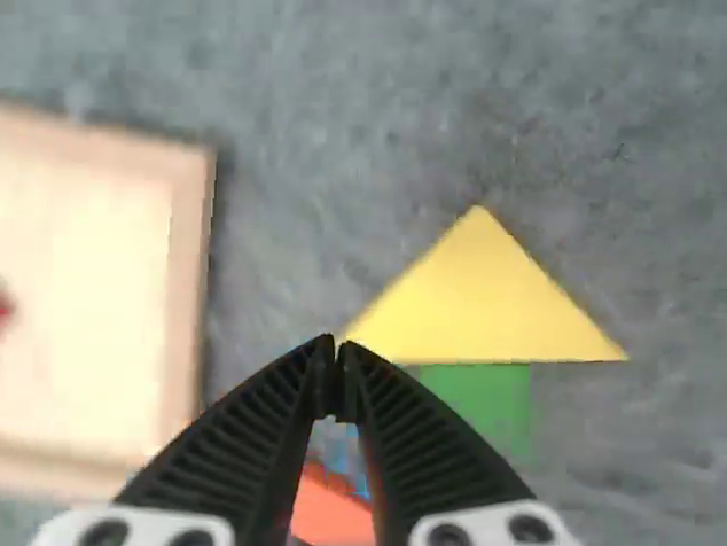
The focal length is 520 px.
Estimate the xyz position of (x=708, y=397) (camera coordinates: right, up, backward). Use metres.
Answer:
(0.121, -0.044, -0.180)

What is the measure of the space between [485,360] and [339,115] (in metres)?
0.096

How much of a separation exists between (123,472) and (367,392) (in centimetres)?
12.5

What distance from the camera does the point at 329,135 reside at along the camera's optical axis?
0.166m

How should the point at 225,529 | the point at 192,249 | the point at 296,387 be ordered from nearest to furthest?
the point at 225,529
the point at 296,387
the point at 192,249

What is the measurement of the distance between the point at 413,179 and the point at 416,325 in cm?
4.9

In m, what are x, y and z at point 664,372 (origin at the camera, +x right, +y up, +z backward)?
(0.105, -0.035, -0.179)

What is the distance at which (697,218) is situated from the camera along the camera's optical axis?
0.168 metres

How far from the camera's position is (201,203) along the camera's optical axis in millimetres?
161

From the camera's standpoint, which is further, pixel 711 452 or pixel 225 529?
pixel 711 452

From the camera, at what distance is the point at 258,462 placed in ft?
0.287

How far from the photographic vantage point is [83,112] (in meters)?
0.166

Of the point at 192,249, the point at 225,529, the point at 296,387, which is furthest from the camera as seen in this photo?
the point at 192,249

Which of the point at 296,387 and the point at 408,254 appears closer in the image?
the point at 296,387

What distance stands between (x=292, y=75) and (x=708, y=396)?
178 millimetres

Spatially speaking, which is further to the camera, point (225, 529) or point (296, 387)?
point (296, 387)

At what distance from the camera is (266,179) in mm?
170

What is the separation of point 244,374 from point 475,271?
0.291ft

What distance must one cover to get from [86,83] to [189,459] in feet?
0.432

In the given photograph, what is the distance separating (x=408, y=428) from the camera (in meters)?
0.100

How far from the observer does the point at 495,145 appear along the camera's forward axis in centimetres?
16.5

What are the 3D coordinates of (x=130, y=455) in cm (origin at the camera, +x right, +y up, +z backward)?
(-8.4, -6.6, -19.0)

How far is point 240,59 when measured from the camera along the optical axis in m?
0.161
